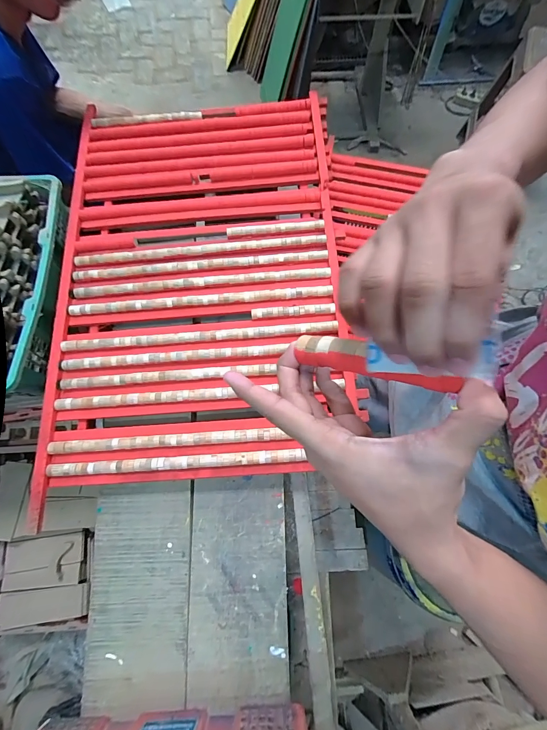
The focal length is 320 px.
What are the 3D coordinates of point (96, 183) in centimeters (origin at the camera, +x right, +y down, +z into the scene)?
(-42.3, -43.4, 75.8)

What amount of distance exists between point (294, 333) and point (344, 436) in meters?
0.457

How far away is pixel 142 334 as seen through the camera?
0.638m

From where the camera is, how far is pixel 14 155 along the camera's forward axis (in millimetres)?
738

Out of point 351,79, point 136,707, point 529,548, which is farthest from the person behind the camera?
point 351,79

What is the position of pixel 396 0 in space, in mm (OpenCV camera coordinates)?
(564, -1673, 1451)

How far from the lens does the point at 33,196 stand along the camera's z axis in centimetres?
72.0

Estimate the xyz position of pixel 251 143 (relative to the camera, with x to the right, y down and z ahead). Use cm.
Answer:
(-5.3, -53.4, 76.2)

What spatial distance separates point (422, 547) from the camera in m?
0.177

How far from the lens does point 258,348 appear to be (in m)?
0.622

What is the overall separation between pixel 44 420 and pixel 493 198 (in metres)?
0.746

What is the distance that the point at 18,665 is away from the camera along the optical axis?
1.051m

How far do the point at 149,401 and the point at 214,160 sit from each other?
1.930 ft

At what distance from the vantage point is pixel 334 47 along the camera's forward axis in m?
1.784

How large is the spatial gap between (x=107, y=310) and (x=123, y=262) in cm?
11.2

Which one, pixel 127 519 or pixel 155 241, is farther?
pixel 155 241

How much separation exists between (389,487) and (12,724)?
5.206ft

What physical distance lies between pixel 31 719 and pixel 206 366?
4.306 feet

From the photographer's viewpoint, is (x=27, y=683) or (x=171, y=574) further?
(x=27, y=683)

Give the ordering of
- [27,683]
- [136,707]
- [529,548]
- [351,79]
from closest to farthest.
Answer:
[529,548]
[136,707]
[27,683]
[351,79]

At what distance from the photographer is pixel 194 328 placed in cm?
64.6

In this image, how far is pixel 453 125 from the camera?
1768 millimetres

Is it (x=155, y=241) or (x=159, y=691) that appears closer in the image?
(x=159, y=691)
